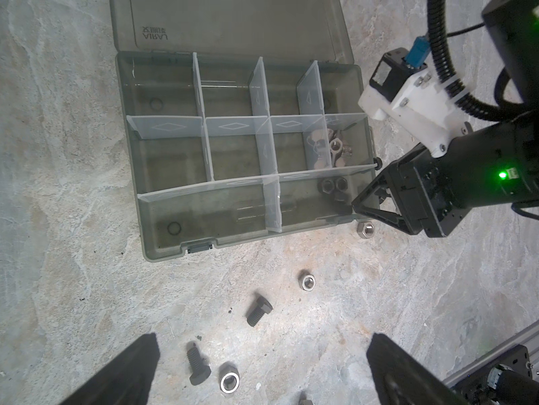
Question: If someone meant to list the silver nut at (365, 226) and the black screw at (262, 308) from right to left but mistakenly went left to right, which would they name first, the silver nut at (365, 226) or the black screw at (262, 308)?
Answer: the black screw

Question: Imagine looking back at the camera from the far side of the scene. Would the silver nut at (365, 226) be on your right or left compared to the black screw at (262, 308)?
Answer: left

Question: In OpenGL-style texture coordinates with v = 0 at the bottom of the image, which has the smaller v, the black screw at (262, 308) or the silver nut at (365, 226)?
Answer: the black screw

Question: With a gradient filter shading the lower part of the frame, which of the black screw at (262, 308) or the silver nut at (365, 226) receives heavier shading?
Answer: the black screw

